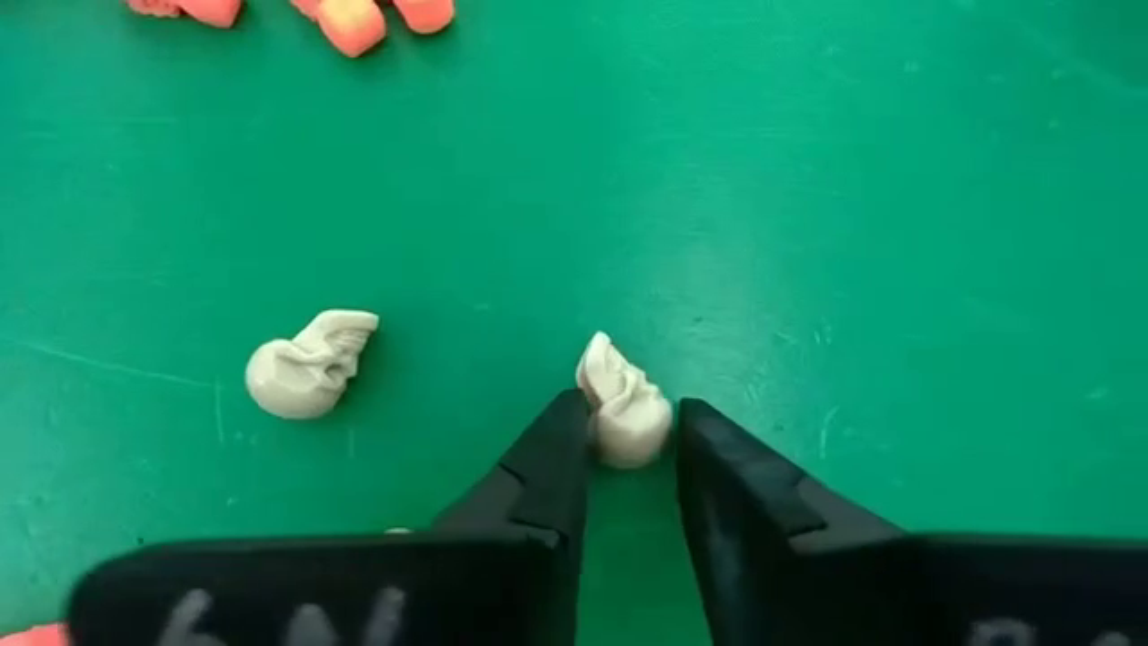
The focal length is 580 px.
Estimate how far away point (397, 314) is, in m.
0.119
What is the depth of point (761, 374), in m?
0.115
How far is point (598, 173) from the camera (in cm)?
12.5
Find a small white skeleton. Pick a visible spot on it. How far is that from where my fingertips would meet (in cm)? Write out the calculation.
Where the fingertips would meet: pixel (631, 424), depth ≈ 10.9 cm
Small white skeleton: pixel (300, 368), depth ≈ 10.6 cm
Forward = object depth - fingertip depth = 10.6 - 10.9 = -0.3 cm
Right of the fingertips ≈ -6.1 cm
Down from the fingertips ≈ -1.1 cm
Distance = sqrt(forward^2 + right^2 + down^2) = sqrt((-0.3)^2 + (-6.1)^2 + (-1.1)^2) = 6.2 cm
